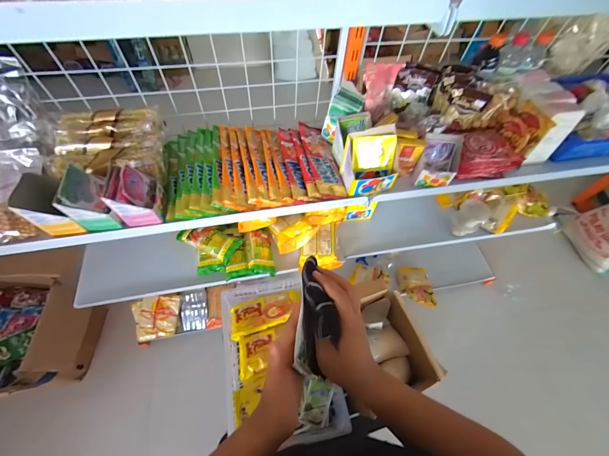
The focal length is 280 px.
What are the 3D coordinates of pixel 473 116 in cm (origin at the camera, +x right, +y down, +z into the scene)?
(43.0, -28.3, 69.7)

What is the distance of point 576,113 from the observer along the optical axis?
66.8 cm

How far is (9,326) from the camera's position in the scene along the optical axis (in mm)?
1089

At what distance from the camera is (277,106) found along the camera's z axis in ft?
2.474

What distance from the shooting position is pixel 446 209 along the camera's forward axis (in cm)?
108.1

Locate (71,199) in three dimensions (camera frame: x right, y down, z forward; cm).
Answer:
(-43.0, -5.3, 50.9)

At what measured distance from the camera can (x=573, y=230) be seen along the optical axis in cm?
155.0

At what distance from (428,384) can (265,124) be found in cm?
83.9

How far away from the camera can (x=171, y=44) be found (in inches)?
84.18

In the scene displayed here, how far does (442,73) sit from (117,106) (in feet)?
2.633

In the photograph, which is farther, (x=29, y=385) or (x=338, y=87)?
(x=29, y=385)

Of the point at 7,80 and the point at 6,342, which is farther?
the point at 6,342

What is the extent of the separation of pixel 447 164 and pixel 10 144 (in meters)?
0.994

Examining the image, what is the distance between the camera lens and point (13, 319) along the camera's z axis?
3.604ft

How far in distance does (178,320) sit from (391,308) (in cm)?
88.4

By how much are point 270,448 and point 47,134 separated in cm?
76.9

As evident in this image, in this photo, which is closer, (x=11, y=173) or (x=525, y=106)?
(x=11, y=173)

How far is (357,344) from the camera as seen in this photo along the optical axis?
1.071 feet

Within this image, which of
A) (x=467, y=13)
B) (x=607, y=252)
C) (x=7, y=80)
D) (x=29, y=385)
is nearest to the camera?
(x=7, y=80)

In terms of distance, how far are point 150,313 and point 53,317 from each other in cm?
31.8

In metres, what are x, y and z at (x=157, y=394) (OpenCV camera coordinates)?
(-0.661, 0.749, 1.238)

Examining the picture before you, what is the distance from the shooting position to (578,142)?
0.700 m

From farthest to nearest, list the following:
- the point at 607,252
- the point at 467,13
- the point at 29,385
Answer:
the point at 607,252
the point at 29,385
the point at 467,13
